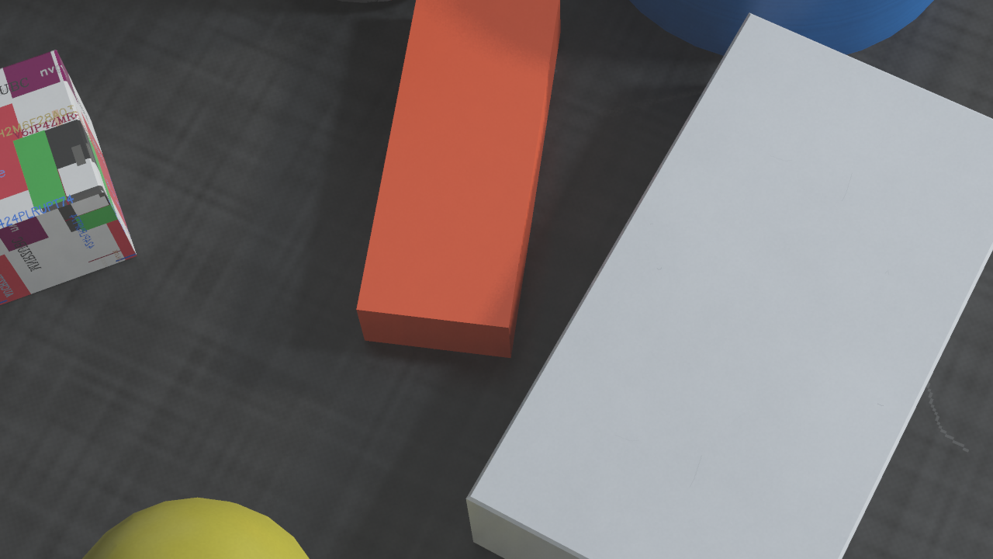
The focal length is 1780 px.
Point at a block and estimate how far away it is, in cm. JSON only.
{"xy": [461, 176], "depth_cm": 47.1}
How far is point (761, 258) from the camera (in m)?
0.440
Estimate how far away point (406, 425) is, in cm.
46.5
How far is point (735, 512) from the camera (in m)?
0.413
